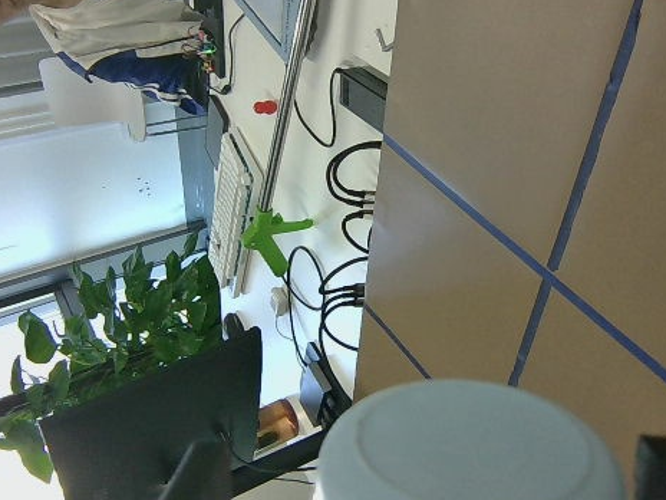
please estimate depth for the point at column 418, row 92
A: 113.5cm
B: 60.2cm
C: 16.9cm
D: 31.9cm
B: 60.2cm
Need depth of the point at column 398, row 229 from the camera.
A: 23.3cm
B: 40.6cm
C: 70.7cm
C: 70.7cm
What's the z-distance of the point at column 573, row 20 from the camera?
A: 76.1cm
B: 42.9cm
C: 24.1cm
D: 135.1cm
B: 42.9cm
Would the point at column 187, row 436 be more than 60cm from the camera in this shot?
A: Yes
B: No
A: Yes
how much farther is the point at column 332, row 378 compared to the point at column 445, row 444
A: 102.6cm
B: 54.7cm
A: 102.6cm
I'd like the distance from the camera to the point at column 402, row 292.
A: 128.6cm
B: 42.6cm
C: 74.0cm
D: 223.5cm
C: 74.0cm
